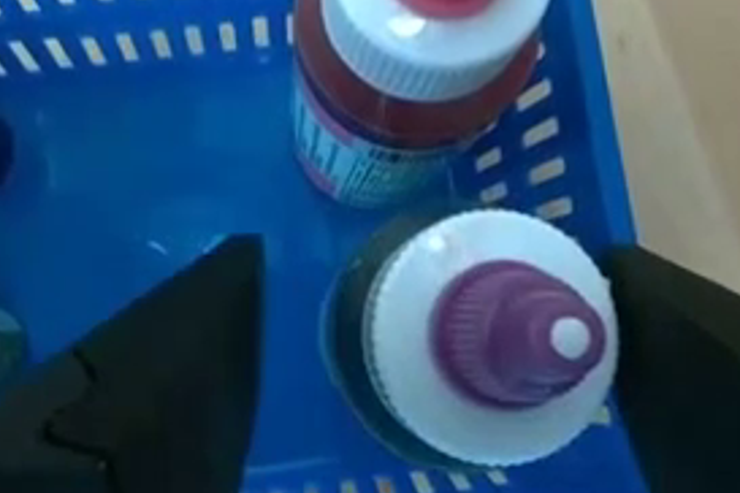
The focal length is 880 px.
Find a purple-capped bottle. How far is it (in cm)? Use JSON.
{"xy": [470, 326], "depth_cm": 8.6}
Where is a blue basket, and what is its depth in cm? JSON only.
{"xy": [104, 17], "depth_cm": 16.8}
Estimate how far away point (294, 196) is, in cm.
19.3
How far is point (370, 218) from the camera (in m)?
0.19
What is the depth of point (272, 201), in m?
0.19
